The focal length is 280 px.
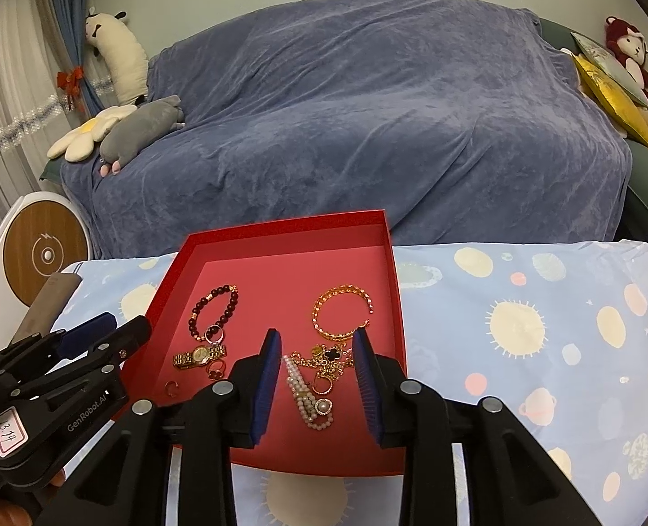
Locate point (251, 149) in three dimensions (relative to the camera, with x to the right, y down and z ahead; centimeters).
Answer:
(-19.6, -31.0, 69.4)

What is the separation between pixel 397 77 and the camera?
0.80 meters

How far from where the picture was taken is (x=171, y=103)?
0.96m

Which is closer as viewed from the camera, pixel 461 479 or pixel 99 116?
pixel 461 479

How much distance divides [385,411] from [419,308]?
19.0 cm

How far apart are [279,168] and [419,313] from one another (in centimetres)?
57.7

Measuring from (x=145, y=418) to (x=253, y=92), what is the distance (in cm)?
116.1

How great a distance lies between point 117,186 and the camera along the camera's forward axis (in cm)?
80.6

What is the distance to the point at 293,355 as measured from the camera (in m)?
0.23

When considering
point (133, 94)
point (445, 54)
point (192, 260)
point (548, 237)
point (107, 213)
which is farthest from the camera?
point (133, 94)

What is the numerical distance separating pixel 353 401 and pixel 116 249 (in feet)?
3.96

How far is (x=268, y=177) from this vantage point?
71.3cm

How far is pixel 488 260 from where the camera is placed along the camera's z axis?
0.898ft

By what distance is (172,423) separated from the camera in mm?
64

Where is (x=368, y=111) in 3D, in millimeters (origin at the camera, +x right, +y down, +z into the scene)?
(125, -415, 674)

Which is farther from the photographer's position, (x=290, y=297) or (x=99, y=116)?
(x=99, y=116)

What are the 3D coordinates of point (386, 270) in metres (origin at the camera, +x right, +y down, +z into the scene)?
(0.065, 0.008, 0.283)

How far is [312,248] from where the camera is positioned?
0.32 metres

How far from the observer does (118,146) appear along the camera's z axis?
81.0 cm

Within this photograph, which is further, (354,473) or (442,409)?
(354,473)

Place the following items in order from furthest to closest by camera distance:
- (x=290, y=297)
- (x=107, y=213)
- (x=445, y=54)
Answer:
(x=107, y=213) > (x=445, y=54) > (x=290, y=297)

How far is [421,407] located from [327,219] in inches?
9.54

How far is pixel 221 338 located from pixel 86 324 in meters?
0.14
